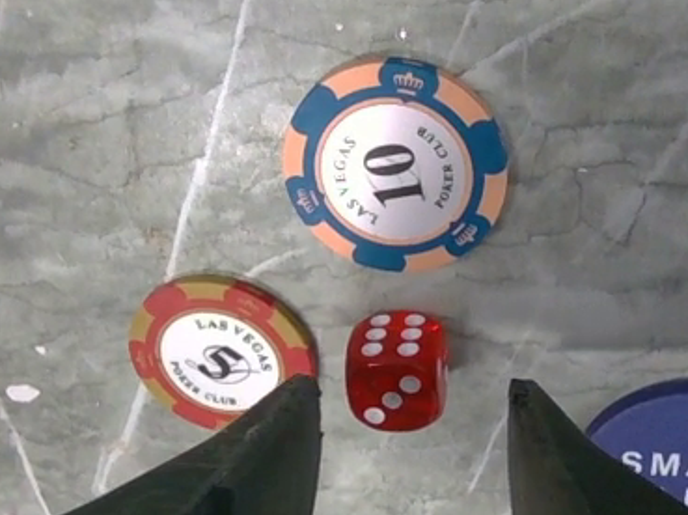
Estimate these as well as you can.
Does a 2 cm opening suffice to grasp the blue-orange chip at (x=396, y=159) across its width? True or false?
False
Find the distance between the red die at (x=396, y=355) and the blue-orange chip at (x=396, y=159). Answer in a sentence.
The distance is about 3.6 cm.
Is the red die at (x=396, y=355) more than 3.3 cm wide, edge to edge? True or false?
False
